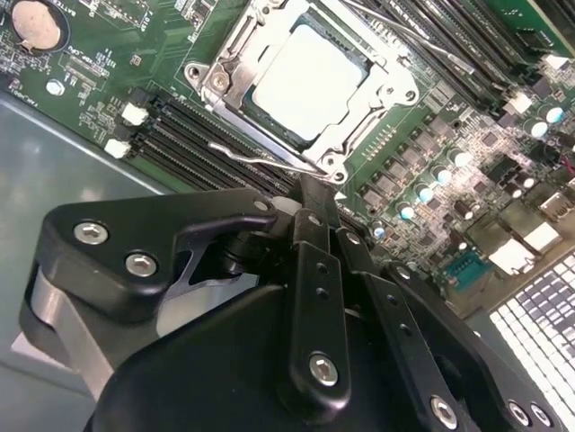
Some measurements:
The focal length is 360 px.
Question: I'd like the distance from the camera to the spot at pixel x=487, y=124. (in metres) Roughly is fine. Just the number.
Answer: 0.19

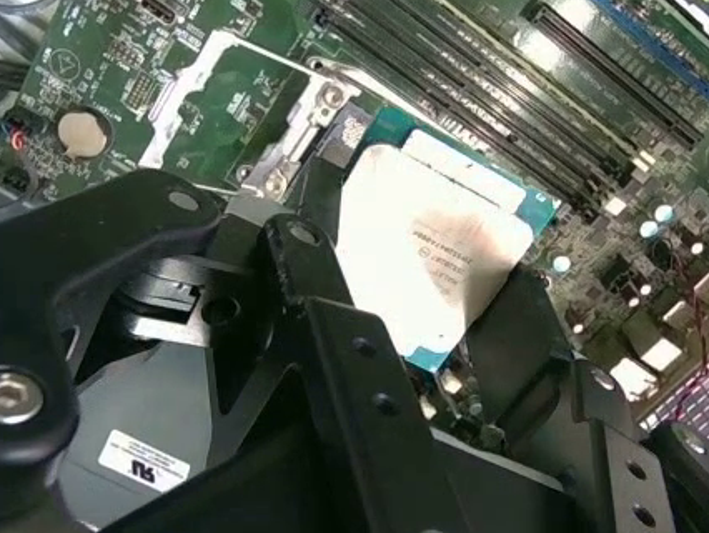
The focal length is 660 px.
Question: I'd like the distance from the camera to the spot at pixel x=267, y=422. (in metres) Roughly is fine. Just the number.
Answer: 0.09

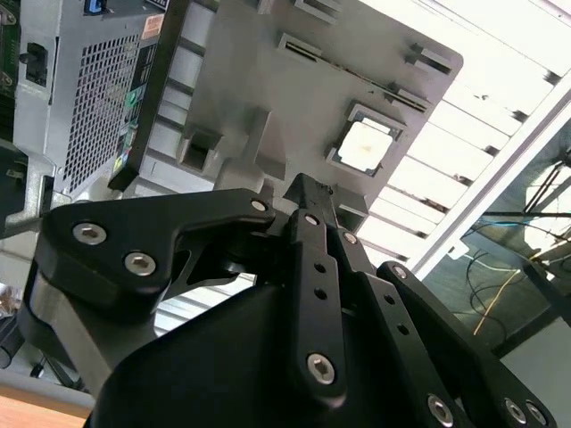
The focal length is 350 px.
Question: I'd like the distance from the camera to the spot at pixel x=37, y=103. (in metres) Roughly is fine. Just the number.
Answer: 0.18

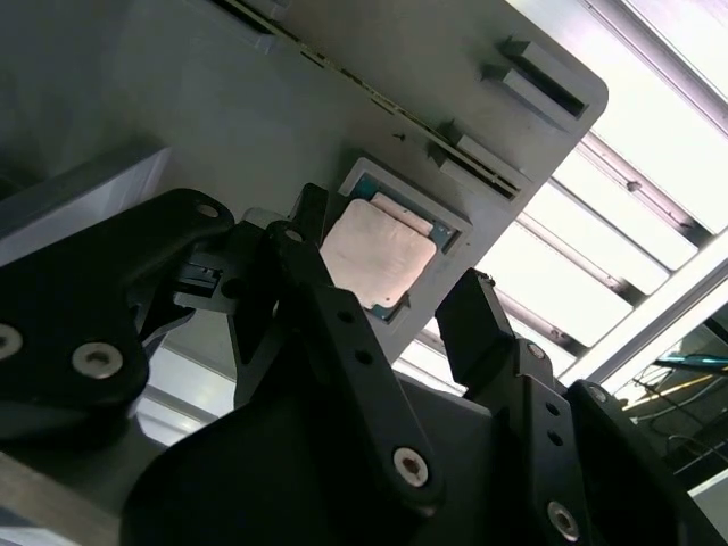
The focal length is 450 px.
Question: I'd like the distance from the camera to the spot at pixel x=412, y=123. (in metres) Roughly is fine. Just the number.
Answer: 0.16

